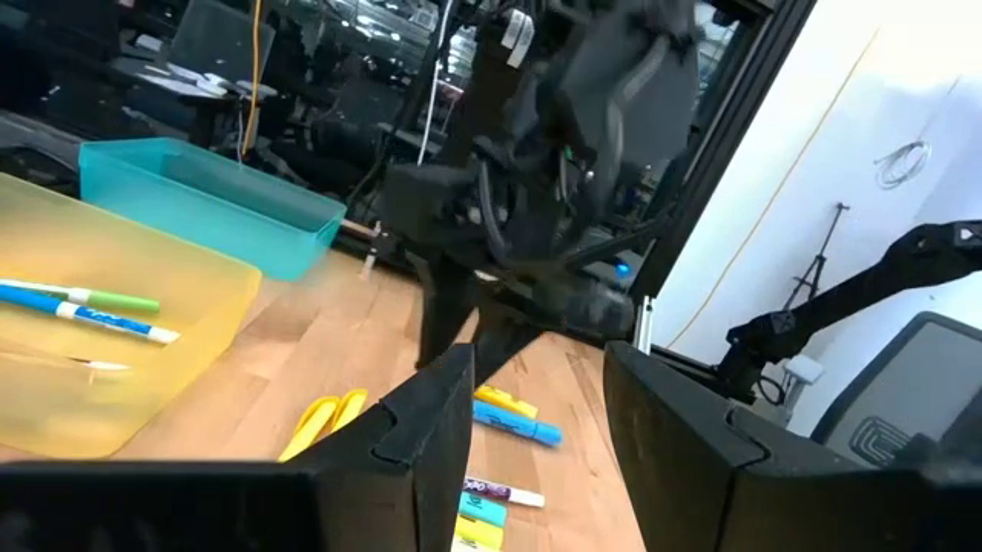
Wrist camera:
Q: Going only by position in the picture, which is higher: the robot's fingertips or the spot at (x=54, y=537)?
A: the robot's fingertips
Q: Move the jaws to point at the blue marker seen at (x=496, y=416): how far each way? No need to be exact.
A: left by 10 millimeters, then down by 224 millimeters
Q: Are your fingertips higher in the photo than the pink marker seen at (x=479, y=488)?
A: yes
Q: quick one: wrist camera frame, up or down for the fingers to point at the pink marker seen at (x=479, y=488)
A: down
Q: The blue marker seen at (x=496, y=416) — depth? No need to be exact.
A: 468 millimeters
